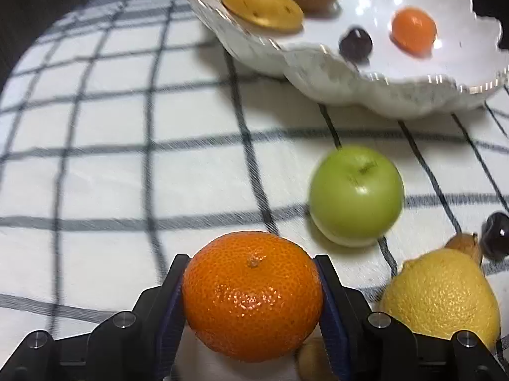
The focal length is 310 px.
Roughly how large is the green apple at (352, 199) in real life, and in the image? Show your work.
Physical span ~ 4.7 cm
Edge pixels: (327, 237), (382, 155)
Apparent span = sqrt((382 - 327)**2 + (237 - 155)**2) = 99 px
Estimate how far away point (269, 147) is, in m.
0.189
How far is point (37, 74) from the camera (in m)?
0.227
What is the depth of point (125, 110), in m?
0.202
